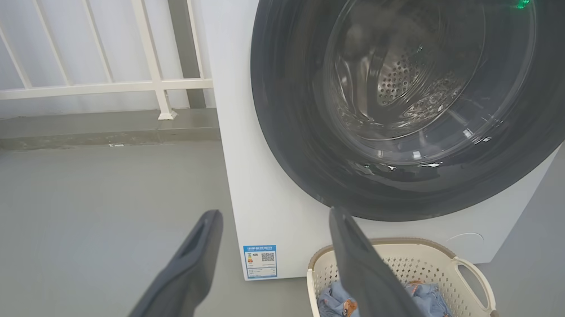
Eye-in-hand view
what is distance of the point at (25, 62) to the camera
The camera is 39.9 inches from the point at (25, 62).
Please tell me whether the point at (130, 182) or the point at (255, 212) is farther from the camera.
I think the point at (130, 182).
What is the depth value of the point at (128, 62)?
Looks like 42.3 inches.
